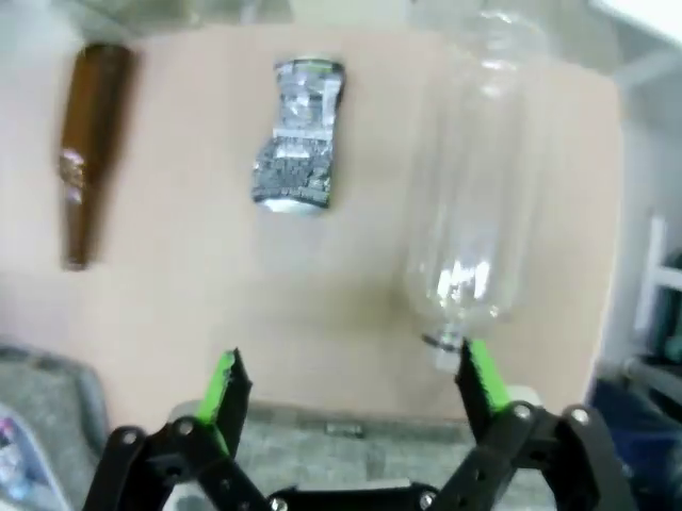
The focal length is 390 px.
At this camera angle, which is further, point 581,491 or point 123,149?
point 123,149

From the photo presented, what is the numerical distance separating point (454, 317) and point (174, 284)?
219mm

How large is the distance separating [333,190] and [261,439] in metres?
0.195

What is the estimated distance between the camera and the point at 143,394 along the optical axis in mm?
294

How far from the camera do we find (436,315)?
0.931ft

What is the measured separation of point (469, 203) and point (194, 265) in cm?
21.4

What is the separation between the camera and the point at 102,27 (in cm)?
27.0

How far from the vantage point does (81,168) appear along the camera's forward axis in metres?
0.249

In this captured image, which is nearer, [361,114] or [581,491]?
[581,491]

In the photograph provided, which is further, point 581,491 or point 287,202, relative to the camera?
point 287,202

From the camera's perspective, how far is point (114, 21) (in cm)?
26.9

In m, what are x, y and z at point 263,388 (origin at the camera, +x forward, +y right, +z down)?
(0.292, -0.066, 0.100)

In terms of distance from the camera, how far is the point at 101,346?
11.39 inches

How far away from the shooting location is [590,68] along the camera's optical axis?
10.20 inches

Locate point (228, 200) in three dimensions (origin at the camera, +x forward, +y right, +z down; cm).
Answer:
(28.2, -8.9, -4.7)

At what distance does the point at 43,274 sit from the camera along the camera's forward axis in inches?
11.05

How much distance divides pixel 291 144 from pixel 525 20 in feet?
0.754
